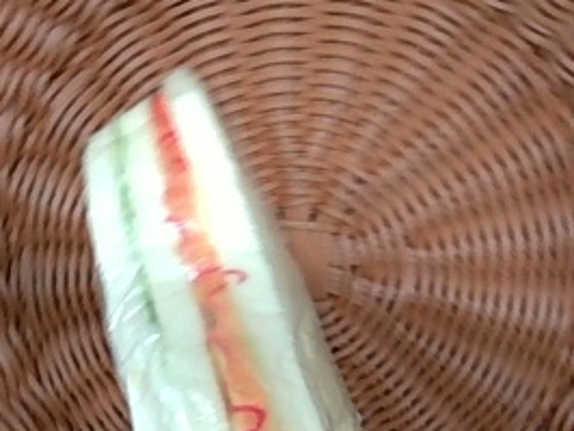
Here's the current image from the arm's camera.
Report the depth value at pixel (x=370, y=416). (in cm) 30.9
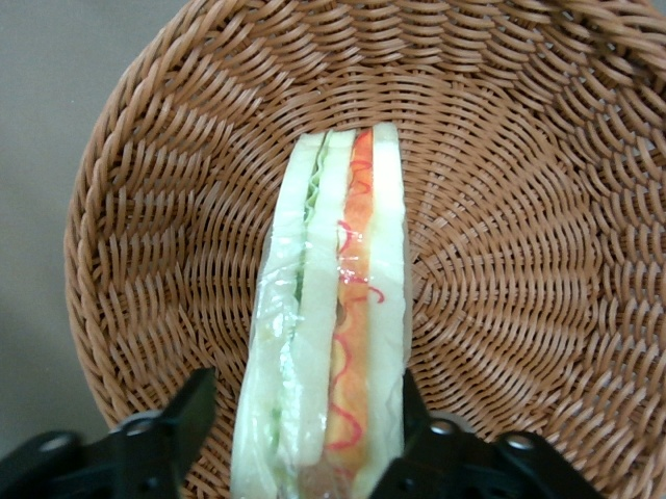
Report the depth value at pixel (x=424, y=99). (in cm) 19.9
